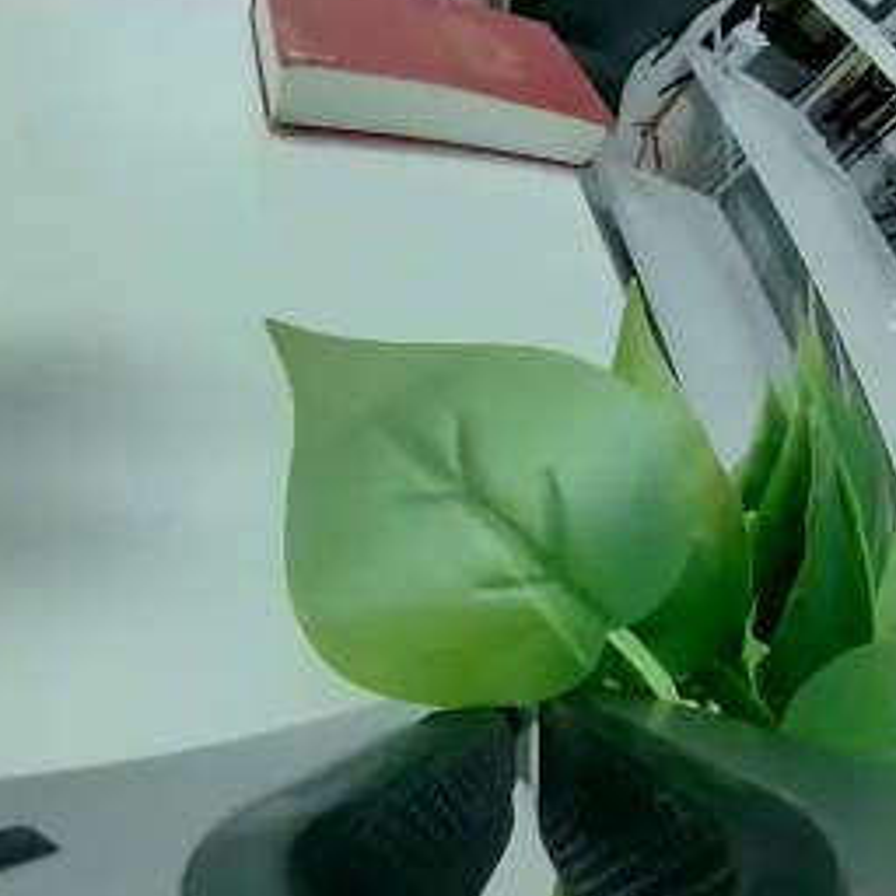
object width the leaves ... 0.075 meters
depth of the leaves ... 0.092 meters
